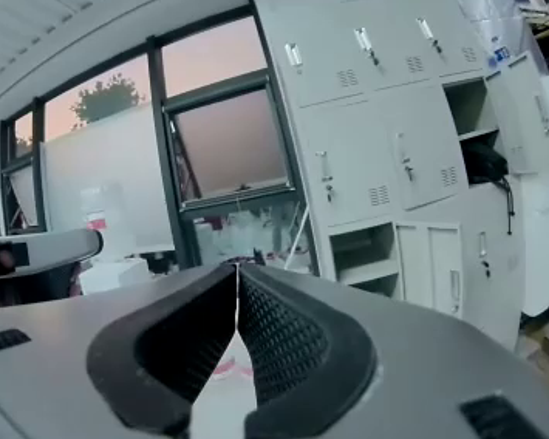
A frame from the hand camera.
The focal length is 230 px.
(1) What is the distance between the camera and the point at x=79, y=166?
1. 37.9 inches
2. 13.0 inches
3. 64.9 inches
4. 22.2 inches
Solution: 3.
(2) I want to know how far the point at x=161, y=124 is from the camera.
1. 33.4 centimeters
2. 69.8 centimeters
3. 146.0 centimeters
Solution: 3.
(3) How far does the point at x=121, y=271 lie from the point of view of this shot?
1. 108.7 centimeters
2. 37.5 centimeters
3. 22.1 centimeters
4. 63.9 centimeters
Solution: 1.
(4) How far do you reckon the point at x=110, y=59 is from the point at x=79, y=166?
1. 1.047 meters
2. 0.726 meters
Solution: 1.
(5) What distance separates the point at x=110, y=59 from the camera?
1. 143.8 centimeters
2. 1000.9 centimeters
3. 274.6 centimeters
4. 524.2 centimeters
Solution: 1.
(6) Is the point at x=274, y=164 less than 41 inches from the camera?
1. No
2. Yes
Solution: 1.
